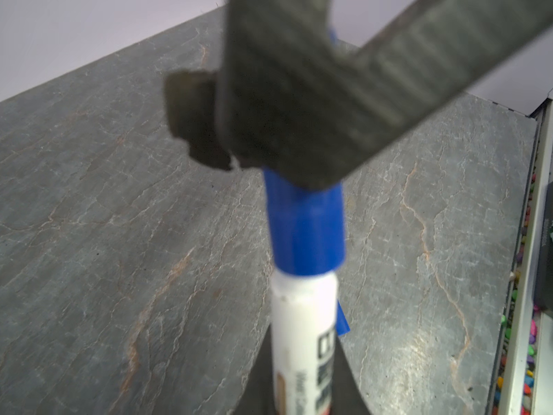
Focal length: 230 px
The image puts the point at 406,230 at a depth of 11 inches.
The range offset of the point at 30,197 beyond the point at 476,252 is 2 inches.
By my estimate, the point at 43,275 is 10 inches from the camera.
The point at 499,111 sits 15 inches from the camera.
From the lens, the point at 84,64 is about 17 inches away.
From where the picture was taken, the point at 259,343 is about 9 inches away.
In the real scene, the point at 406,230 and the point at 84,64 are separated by 23 inches, point to point.
